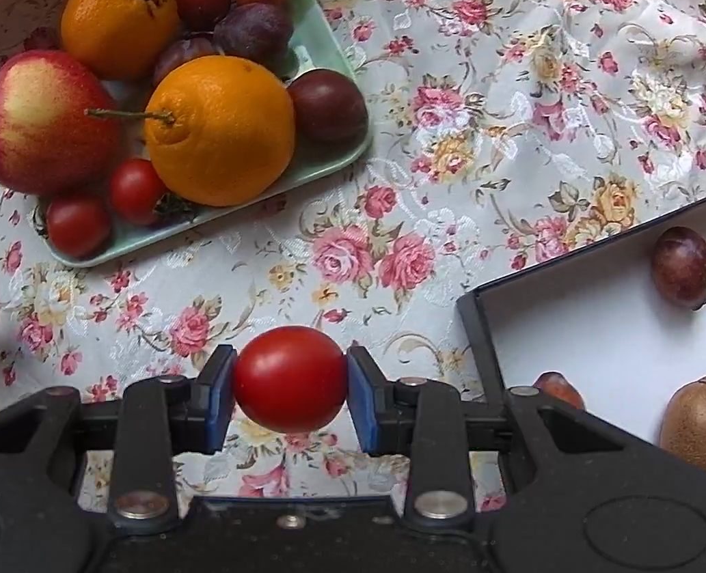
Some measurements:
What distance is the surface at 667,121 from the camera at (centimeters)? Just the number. 24.8
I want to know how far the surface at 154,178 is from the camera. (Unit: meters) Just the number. 0.221
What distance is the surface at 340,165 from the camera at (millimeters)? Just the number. 238
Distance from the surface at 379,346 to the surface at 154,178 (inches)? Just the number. 5.1
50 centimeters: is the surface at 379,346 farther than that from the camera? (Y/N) N.
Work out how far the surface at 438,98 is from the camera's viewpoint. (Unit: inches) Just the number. 10.0
